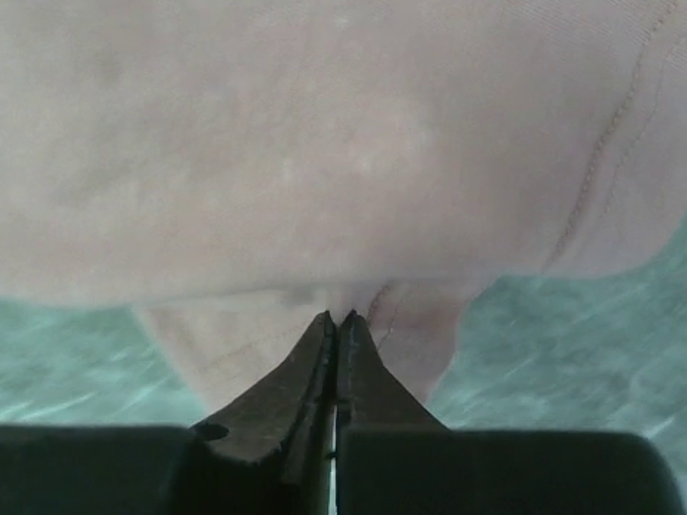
Question: In this image, is point (340,263) over 6 centimeters away from the camera? Yes or no?
Answer: yes

Question: What's the depth to point (128,9) in centimetres? Round it. Digits only.
Answer: 11

Question: Is point (160,107) in excess of 9 centimeters from the lens? Yes or no?
Answer: yes

Question: Of point (500,84) and point (611,491), is the latter farther from the camera? Yes or no?
Answer: no

Question: Is point (647,409) more than 9 centimeters from where the picture was taken? Yes or no?
Answer: yes

Question: distance from point (340,263) to point (90,222) in centimetres? Round it. Digits only.
Answer: 6

